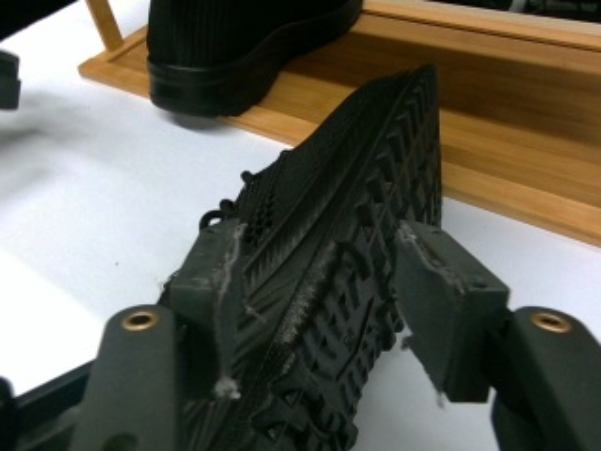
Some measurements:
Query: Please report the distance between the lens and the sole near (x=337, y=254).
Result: 12 cm
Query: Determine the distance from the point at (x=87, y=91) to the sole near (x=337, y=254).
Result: 35 cm
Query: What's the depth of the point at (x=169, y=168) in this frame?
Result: 29 cm
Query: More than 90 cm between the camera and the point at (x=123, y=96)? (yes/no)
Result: No
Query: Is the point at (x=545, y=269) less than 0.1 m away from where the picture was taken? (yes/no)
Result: No
